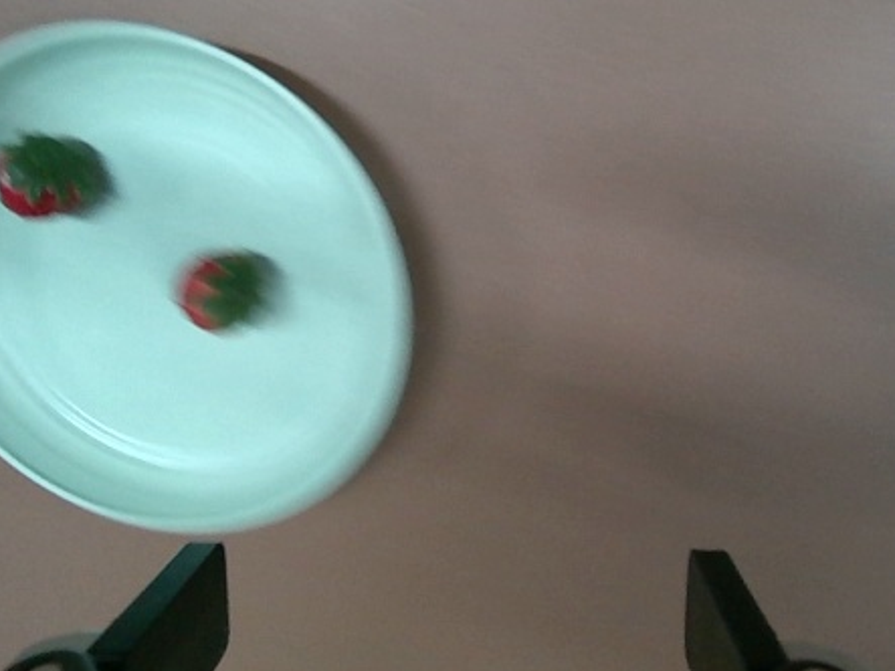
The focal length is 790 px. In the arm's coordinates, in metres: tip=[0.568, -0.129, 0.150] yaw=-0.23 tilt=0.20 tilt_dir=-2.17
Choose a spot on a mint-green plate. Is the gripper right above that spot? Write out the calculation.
Mint-green plate: at (49, 330)
Going straight down, the gripper lands at: (508, 349)
Gap right in the picture ~ -0.189 m
Gap up in the picture ~ 0.007 m
Picture right, in the arm's axes = (cos(yaw), sin(yaw)) = (cos(-0.23), sin(-0.23)) = (0.974, -0.228)
Picture up, in the arm's axes = (-sin(yaw), cos(yaw)) = (0.228, 0.974)
Move = gap right * picture right + gap up * picture up = -0.189 * (0.974, -0.228) + 0.007 * (0.228, 0.974) = (-0.182, 0.050) m
New position = tip + move = (0.568, -0.129) + (-0.182, 0.050) = (0.386, -0.079) m
Length of the move = sqrt((-0.182)**2 + 0.050**2) = 0.189 m
Lined up (within 0.02 m)? 0.189 >= 0.02, so no
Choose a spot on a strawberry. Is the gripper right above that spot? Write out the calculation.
Strawberry: at (45, 176)
Going straight down, the gripper lands at: (508, 349)
Gap right in the picture ~ -0.167 m
Gap up in the picture ~ 0.073 m
Picture right, in the arm's axes = (cos(yaw), sin(yaw)) = (cos(-0.23), sin(-0.23)) = (0.974, -0.228)
Picture up, in the arm's axes = (-sin(yaw), cos(yaw)) = (0.228, 0.974)
Move = gap right * picture right + gap up * picture up = -0.167 * (0.974, -0.228) + 0.073 * (0.228, 0.974) = (-0.146, 0.109) m
New position = tip + move = (0.568, -0.129) + (-0.146, 0.109) = (0.422, -0.020) m
Length of the move = sqrt((-0.146)**2 + 0.109**2) = 0.182 m
Lined up (within 0.02 m)? 0.182 >= 0.02, so no
